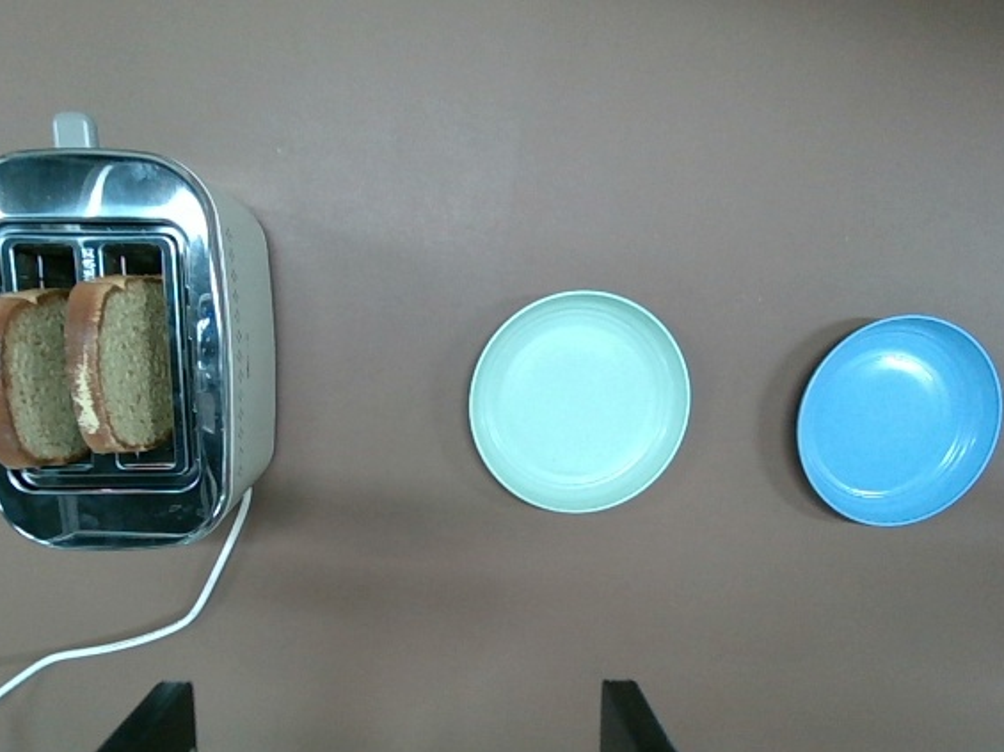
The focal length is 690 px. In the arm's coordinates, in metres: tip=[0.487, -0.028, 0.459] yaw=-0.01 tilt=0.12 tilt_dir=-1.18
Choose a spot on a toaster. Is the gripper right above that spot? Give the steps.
Toaster: at (66, 214)
Spot straight below the gripper: (407, 400)
Gap right in the image: about -0.195 m
Gap up in the image: about 0.145 m
Image right, in the arm's axes = (cos(yaw), sin(yaw)) = (cos(-0.01), sin(-0.01)) = (1.000, -0.010)
Image up, in the arm's axes = (-sin(yaw), cos(yaw)) = (0.010, 1.000)
Move = gap right * image right + gap up * image up = -0.195 * (1.000, -0.010) + 0.145 * (0.010, 1.000) = (-0.194, 0.147) m
Goal = tip + move = (0.487, -0.028) + (-0.194, 0.147) = (0.293, 0.119) m
Distance to move = sqrt((-0.194)^2 + 0.147^2) = 0.243 m
Lined up (within 0.02 m)? 0.243 >= 0.02, so no
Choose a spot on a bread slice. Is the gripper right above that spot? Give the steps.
Bread slice: at (116, 345)
Spot straight below the gripper: (407, 400)
Gap right in the image: about -0.164 m
Gap up in the image: about 0.068 m
Image right, in the arm's axes = (cos(yaw), sin(yaw)) = (cos(-0.01), sin(-0.01)) = (1.000, -0.010)
Image up, in the arm's axes = (-sin(yaw), cos(yaw)) = (0.010, 1.000)
Move = gap right * image right + gap up * image up = -0.164 * (1.000, -0.010) + 0.068 * (0.010, 1.000) = (-0.163, 0.070) m
Goal = tip + move = (0.487, -0.028) + (-0.163, 0.070) = (0.324, 0.042) m
Distance to move = sqrt((-0.163)^2 + 0.070^2) = 0.177 m
Lined up (within 0.02 m)? 0.177 >= 0.02, so no
